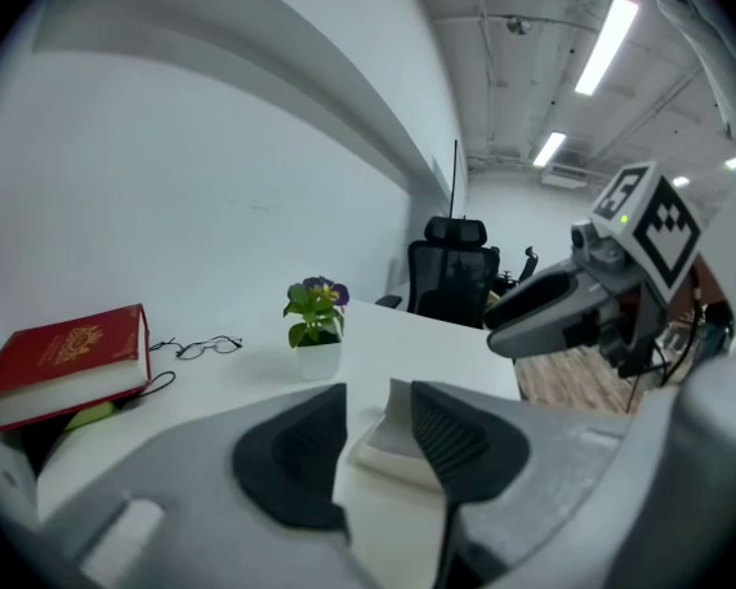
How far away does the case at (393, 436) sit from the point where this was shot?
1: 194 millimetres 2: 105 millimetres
1
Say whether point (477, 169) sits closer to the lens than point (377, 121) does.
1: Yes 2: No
2
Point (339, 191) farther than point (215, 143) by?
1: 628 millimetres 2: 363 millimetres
2
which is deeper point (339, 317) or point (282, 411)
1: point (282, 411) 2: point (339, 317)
2
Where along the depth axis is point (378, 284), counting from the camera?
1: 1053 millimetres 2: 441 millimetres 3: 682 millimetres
1
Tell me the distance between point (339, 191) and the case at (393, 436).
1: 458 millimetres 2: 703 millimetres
2
